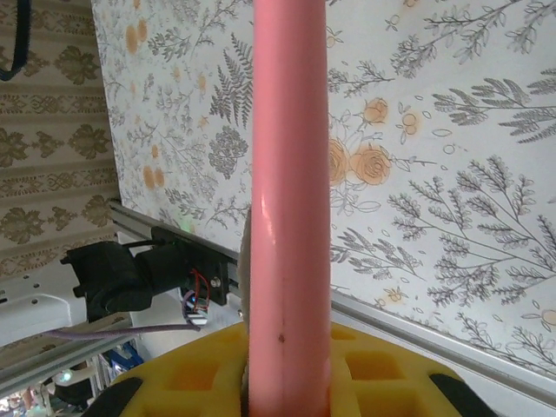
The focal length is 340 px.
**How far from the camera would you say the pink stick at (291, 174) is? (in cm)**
6

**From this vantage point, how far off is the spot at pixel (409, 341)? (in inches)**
10

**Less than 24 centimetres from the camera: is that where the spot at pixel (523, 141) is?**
yep

